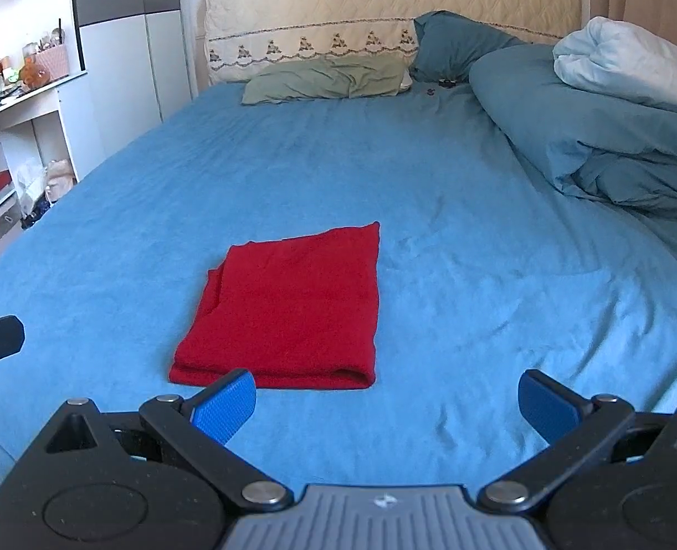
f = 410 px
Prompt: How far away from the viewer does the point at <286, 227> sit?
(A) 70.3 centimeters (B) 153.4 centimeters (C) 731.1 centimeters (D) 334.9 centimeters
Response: (A)

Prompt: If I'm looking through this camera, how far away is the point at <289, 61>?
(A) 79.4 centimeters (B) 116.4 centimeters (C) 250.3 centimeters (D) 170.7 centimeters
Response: (D)

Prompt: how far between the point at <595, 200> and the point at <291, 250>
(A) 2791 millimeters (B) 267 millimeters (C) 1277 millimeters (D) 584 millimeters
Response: (D)

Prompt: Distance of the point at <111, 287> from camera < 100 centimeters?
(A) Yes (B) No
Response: (A)

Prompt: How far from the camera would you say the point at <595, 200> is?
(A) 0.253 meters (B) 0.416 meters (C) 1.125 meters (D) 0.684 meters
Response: (D)

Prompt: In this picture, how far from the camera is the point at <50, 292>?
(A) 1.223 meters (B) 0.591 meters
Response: (B)

